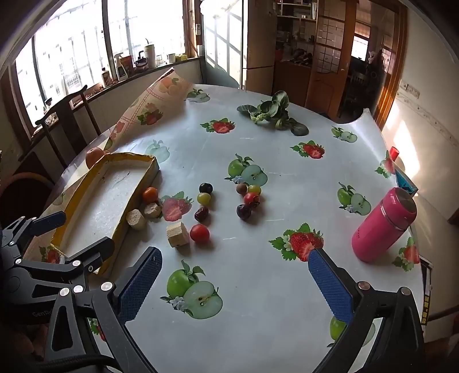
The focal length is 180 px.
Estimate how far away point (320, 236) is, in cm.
28.2
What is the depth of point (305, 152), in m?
0.419
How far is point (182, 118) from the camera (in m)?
0.491
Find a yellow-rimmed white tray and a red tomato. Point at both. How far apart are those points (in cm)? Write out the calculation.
Yellow-rimmed white tray: pixel (110, 190), depth: about 36.3 cm
Red tomato: pixel (200, 233), depth: about 27.6 cm
Offset across the image: about 26.3 cm
Depth offset = 36.3 - 27.6 = 8.7 cm
Distance = sqrt(offset across the image^2 + depth offset^2) = sqrt(26.3^2 + 8.7^2) = 27.7 cm
